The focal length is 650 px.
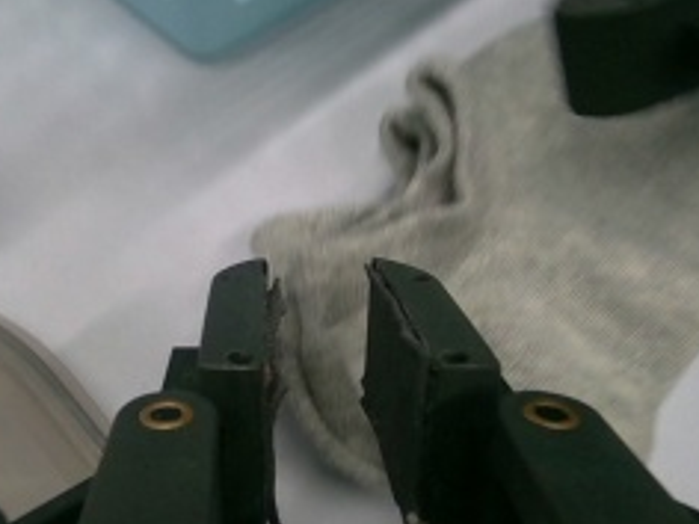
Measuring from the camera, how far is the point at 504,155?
0.525ft

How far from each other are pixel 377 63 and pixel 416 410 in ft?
0.409

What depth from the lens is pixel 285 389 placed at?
10.7 cm

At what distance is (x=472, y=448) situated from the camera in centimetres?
7.6

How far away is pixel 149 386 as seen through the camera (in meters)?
0.121

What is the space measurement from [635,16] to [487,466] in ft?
0.248

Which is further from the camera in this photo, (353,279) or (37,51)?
(37,51)

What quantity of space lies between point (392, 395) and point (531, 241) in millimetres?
71

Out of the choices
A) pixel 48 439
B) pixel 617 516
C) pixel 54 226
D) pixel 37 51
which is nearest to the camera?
pixel 617 516

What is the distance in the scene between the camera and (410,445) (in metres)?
0.079

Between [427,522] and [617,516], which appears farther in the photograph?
[427,522]

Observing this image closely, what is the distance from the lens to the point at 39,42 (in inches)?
6.30

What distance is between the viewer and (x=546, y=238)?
146mm

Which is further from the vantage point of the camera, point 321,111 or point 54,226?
point 321,111

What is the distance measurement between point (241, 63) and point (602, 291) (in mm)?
103

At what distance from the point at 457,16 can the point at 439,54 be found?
0.018m

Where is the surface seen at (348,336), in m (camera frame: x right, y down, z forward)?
(-0.001, 0.013, 0.117)

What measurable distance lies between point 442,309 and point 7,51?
137 mm

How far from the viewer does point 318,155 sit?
0.159 metres

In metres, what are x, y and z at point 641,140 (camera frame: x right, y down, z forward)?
(0.069, -0.029, 0.168)

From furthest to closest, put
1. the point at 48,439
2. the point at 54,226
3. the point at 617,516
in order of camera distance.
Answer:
the point at 54,226 > the point at 48,439 > the point at 617,516

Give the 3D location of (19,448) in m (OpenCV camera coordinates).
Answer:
(-0.059, 0.033, 0.106)

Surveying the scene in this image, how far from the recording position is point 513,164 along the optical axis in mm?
159
